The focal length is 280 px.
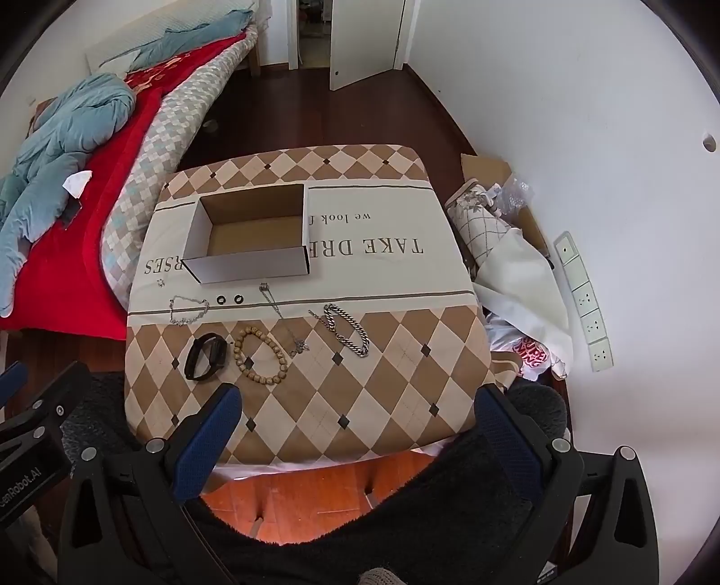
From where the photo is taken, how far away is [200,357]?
0.35m

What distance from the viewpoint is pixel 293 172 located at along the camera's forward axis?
1.612ft

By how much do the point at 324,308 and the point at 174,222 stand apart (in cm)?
34.8

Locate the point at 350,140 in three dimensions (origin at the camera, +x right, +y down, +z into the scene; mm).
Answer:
(-39, -836, 1225)

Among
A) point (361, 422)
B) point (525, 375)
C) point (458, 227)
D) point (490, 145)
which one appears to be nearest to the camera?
point (361, 422)

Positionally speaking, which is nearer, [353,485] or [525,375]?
[353,485]

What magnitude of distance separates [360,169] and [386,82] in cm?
178.4

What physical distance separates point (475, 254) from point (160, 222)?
845 mm

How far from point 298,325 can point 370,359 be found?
10.9cm

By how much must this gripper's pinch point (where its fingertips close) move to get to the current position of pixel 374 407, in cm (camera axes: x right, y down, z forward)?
(2.0, 9.6, 21.5)

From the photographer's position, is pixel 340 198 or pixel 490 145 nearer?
pixel 340 198

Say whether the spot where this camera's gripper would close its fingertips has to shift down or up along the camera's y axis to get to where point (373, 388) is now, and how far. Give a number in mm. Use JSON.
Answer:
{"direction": "down", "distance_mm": 71}

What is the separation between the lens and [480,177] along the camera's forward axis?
870 millimetres

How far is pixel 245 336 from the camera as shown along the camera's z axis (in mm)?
365

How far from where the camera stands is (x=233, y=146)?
1168 mm

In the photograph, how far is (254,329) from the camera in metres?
0.36

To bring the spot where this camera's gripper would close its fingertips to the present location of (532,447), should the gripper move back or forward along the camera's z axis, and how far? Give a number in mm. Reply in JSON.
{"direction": "back", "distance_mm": 66}

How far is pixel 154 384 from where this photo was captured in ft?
1.06

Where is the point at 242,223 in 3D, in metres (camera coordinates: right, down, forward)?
(-0.199, -0.142, 0.434)

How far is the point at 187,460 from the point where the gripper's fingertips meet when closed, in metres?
0.09

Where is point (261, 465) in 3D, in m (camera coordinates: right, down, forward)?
(-0.127, 0.209, 0.305)

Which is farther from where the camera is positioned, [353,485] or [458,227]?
[458,227]

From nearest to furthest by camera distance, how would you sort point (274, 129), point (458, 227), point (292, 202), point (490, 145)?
point (292, 202), point (458, 227), point (490, 145), point (274, 129)

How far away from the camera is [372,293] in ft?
1.33

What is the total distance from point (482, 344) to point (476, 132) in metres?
1.23

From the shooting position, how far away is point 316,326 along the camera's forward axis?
380 millimetres

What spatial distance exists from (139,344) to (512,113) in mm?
1369
